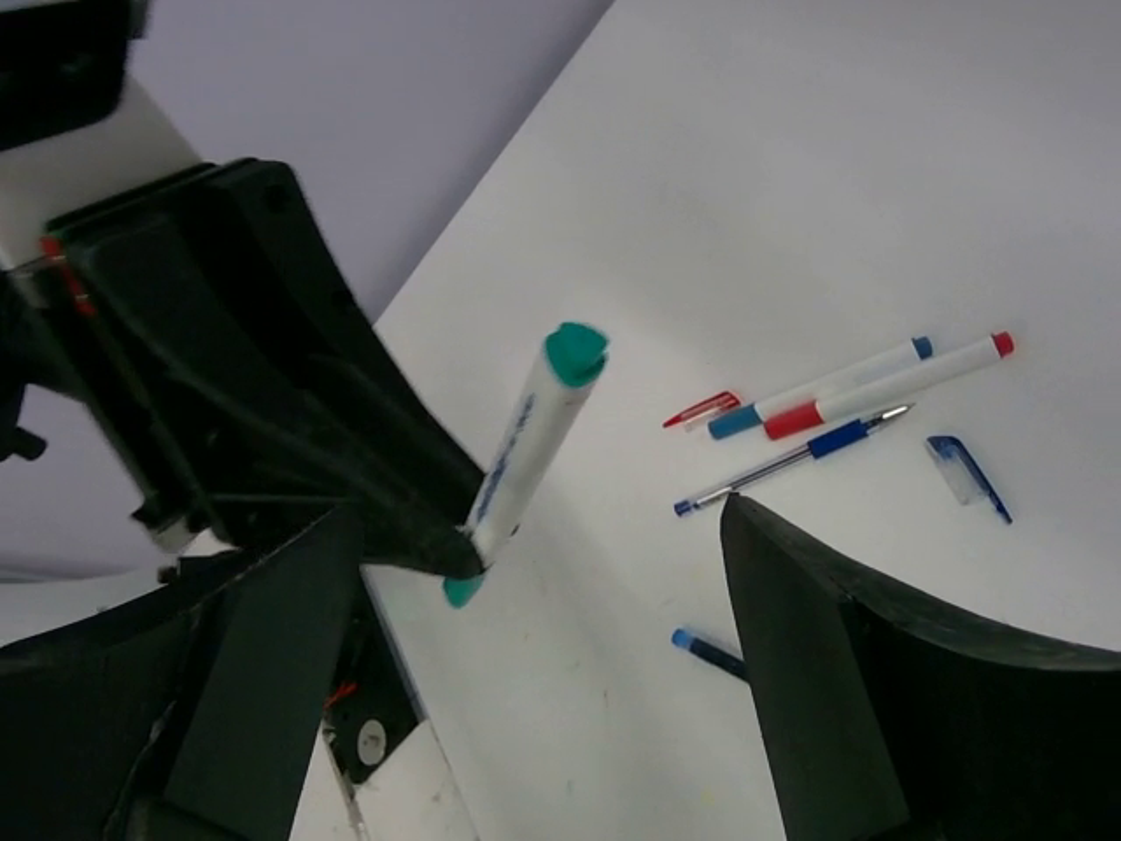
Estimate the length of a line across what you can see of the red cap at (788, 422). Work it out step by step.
Real size ≈ 2.8 cm
Edges: (765, 432), (816, 412)
Apparent size = √((816 − 765)² + (432 − 412)²) = 55 px
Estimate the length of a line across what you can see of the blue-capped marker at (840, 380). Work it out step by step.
Real size ≈ 12.2 cm
Edges: (709, 432), (931, 345)
Apparent size = √((931 − 709)² + (432 − 345)²) = 238 px
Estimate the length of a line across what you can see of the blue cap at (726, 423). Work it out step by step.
Real size ≈ 2.8 cm
Edges: (710, 430), (756, 413)
Apparent size = √((756 − 710)² + (430 − 413)²) = 49 px
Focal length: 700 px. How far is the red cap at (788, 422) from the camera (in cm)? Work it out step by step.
Distance = focal length × real size ÷ apparent size = 700 × 2.8 ÷ 55 = 35.6 cm
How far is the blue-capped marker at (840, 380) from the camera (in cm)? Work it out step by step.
Distance = focal length × real size ÷ apparent size = 700 × 12.2 ÷ 238 = 35.9 cm
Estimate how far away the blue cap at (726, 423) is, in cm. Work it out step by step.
Distance = focal length × real size ÷ apparent size = 700 × 2.8 ÷ 49 = 40.0 cm
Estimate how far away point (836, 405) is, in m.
0.357
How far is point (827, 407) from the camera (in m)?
0.360
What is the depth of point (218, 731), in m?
0.090
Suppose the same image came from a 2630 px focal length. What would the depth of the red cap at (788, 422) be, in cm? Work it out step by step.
Distance = focal length × real size ÷ apparent size = 2630 × 2.8 ÷ 55 = 133.9 cm
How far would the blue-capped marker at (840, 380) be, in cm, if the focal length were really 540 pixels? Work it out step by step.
Distance = focal length × real size ÷ apparent size = 540 × 12.2 ÷ 238 = 27.7 cm
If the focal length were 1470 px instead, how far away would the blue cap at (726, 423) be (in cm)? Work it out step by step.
Distance = focal length × real size ÷ apparent size = 1470 × 2.8 ÷ 49 = 84.0 cm
